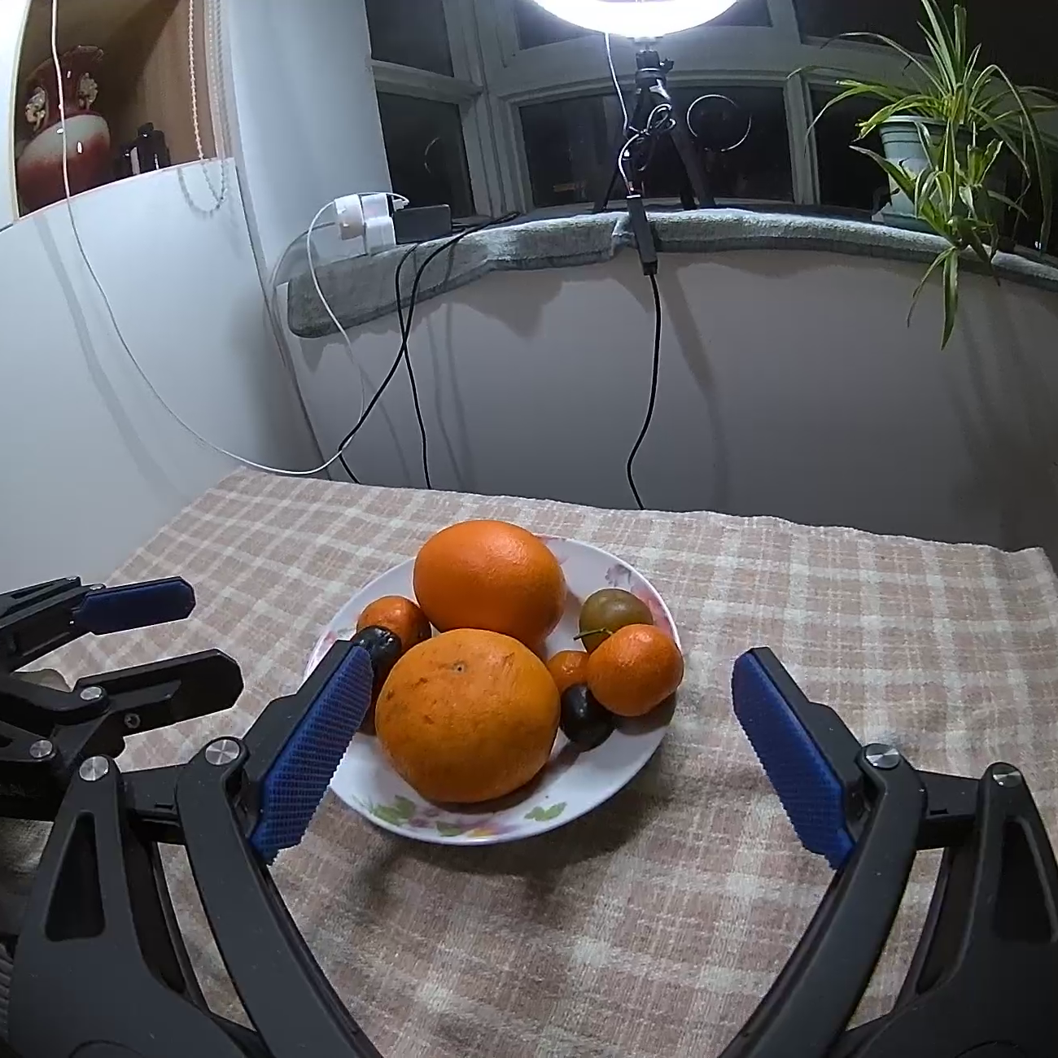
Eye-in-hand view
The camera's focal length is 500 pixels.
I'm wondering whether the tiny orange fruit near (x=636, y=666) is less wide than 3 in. Yes
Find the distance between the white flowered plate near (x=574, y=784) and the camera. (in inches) Approx. 6.7 in
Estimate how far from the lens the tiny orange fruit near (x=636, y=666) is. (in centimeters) Approx. 17.2 cm
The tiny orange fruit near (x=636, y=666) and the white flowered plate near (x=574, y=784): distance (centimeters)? Approx. 5.2 cm
